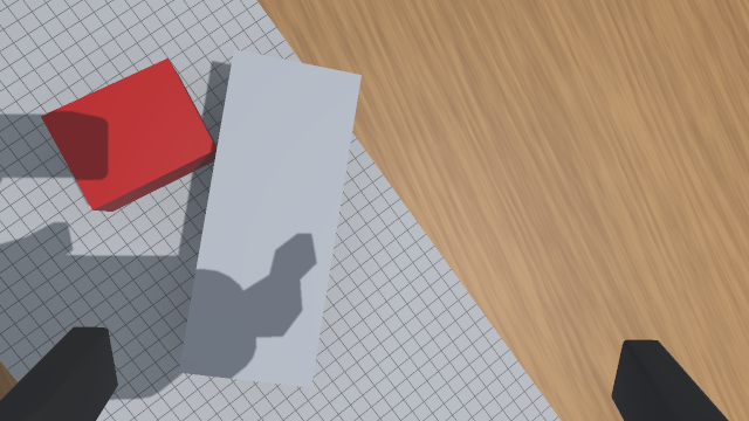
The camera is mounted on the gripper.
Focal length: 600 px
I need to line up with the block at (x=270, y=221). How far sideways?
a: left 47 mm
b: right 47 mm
a
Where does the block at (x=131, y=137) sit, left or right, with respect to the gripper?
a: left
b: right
a
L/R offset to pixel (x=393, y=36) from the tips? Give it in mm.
Right 10 mm.
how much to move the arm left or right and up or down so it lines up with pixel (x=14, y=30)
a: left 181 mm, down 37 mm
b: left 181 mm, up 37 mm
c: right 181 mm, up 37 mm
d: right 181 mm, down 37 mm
b
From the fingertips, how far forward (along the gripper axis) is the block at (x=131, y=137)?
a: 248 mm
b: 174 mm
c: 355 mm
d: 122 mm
b
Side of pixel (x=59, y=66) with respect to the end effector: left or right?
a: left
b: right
a
